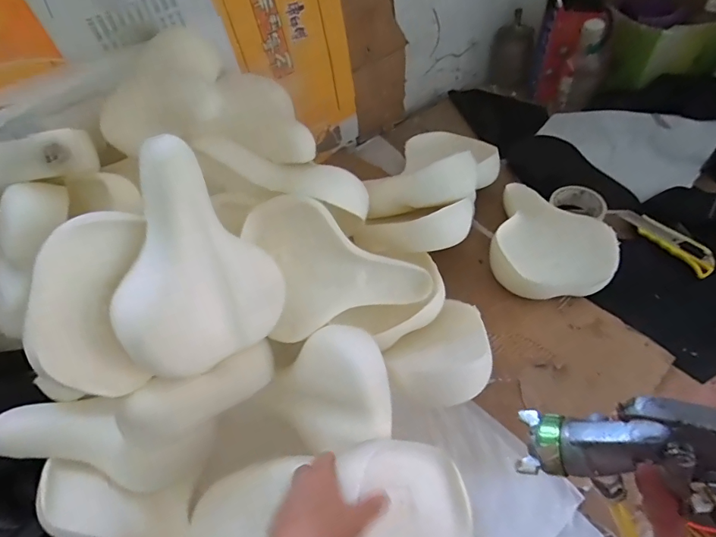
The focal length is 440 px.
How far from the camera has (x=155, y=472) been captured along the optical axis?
0.522 meters

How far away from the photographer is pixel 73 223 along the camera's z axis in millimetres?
430

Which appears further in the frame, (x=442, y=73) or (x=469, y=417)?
(x=442, y=73)

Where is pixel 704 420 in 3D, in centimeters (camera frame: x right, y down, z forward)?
(13.9, 6.1, 17.6)

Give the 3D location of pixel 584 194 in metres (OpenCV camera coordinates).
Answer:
(0.411, -0.134, 0.797)

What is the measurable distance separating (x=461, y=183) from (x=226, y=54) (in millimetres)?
435

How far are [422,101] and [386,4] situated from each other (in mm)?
285

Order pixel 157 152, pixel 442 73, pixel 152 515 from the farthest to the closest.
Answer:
1. pixel 442 73
2. pixel 152 515
3. pixel 157 152

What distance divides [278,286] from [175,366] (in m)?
0.148

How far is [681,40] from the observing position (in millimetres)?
872

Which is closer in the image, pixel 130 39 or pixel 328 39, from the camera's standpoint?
pixel 130 39

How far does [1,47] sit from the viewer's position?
575mm

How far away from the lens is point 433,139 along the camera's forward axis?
0.816 metres

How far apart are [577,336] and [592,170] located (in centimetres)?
37.2

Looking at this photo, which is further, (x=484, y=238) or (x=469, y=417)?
(x=484, y=238)

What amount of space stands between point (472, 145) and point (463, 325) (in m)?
0.353

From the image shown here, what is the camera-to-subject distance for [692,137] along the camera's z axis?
805mm

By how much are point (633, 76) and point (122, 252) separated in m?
1.037

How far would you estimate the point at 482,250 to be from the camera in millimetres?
758

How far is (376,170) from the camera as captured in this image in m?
0.930

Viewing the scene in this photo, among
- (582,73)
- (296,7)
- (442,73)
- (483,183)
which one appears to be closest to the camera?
(296,7)

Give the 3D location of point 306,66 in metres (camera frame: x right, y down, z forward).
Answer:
(-0.093, -0.365, 0.794)

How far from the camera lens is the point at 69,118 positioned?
0.660 m
